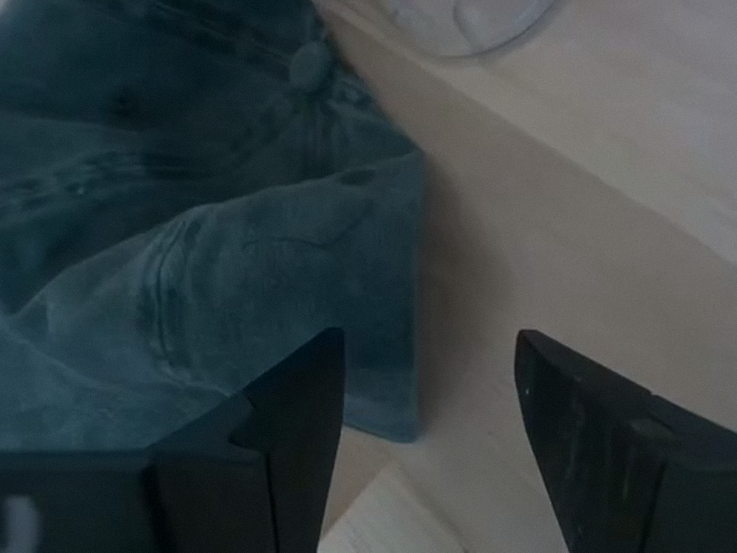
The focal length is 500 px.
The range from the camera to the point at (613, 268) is 4.8 inches.
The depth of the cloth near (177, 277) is 5.0 inches.
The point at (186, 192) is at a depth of 6.6 inches.
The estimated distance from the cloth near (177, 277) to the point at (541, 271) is 3.7 inches.
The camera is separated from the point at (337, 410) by 3.6 inches.
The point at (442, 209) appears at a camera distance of 5.8 inches.
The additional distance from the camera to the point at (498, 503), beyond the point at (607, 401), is 2.2 inches.
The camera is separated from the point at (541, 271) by 5.1 inches.
